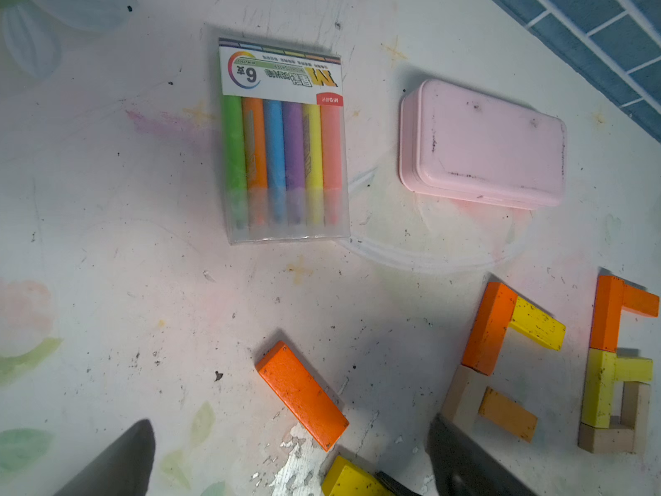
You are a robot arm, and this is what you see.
my fingertips and the yellow block near x=530, y=320, less than 20 inches apart? Reply YES or NO.

YES

Estimate the distance from the camera to the orange block near x=295, y=386. Report lengths in inches. Roughly is fine. Leave out the unit.

9

